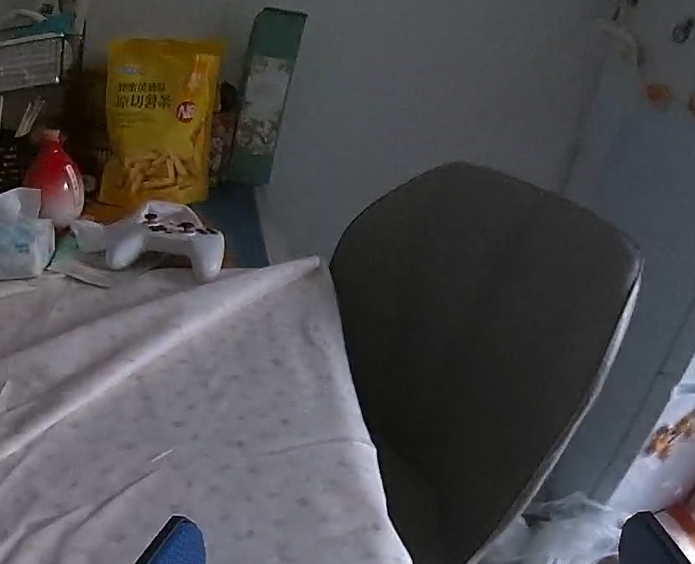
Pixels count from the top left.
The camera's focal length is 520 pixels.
Along the optical axis, the surface at [488, 82] is offset behind the surface at [257, 374] by 24.2 inches.
From the camera's viewpoint, the closer of the surface at [8, 274] and the surface at [641, 193] is the surface at [8, 274].
As for the surface at [164, 508] and the surface at [308, 66], the farther away is the surface at [308, 66].
Taking depth into account, the surface at [257, 374] and the surface at [164, 508] are 6.8 inches apart.
